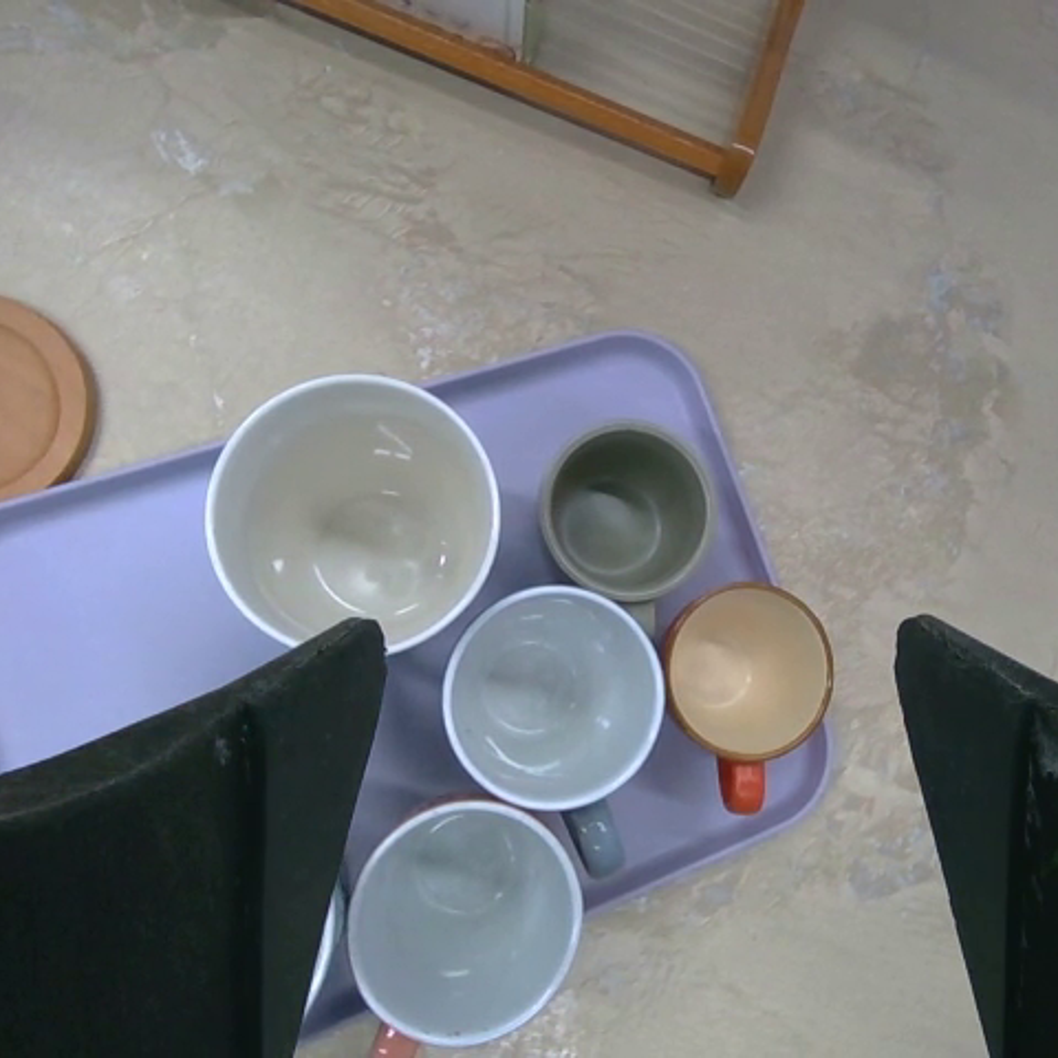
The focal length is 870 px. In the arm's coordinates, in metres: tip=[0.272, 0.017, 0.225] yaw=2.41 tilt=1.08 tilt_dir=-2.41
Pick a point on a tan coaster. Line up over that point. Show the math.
Tan coaster: at (9, 408)
Going straight down, the gripper lands at: (541, 667)
Error right in the picture ≈ -0.202 m
Error up in the picture ≈ 0.096 m
Picture right, in the arm's axes = (cos(yaw), sin(yaw)) = (cos(2.41), sin(2.41)) = (-0.744, 0.668)
Picture up, in the arm's axes = (-sin(yaw), cos(yaw)) = (-0.668, -0.744)
Move = error right × picture right + error up × picture up = -0.202 × (-0.744, 0.668) + 0.096 × (-0.668, -0.744) = (0.086, -0.206) m
Goal = tip + move = (0.272, 0.017) + (0.086, -0.206) = (0.358, -0.189) m
Length of the move = √(0.086² + (-0.206)²) = 0.223 m
Already lined up (within 0.02 m)? 0.223 ≥ 0.02, so no
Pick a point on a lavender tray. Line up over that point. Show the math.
Lavender tray: at (80, 616)
Going straight down, the gripper lands at: (541, 667)
Error right in the picture ≈ -0.172 m
Error up in the picture ≈ 0.018 m
Picture right, in the arm's axes = (cos(yaw), sin(yaw)) = (cos(2.41), sin(2.41)) = (-0.744, 0.668)
Picture up, in the arm's axes = (-sin(yaw), cos(yaw)) = (-0.668, -0.744)
Move = error right × picture right + error up × picture up = -0.172 × (-0.744, 0.668) + 0.018 × (-0.668, -0.744) = (0.116, -0.128) m
Goal = tip + move = (0.272, 0.017) + (0.116, -0.128) = (0.388, -0.111) m
Length of the move = √(0.116² + (-0.128)²) = 0.173 m
Already lined up (within 0.02 m)? 0.173 ≥ 0.02, so no
